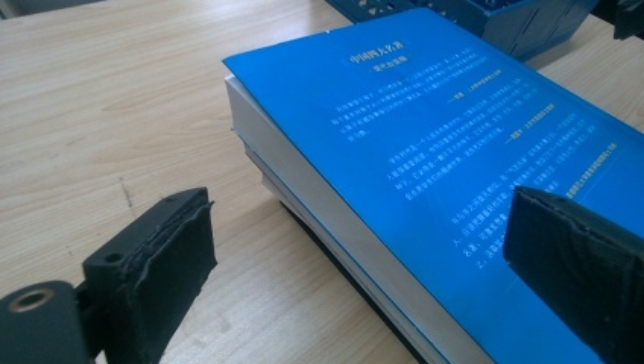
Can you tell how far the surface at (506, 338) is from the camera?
About 112 millimetres
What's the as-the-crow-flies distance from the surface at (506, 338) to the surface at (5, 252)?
About 283 millimetres
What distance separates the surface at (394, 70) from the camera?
About 188 millimetres
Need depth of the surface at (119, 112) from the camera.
About 288 millimetres
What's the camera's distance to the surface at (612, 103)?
About 370 millimetres
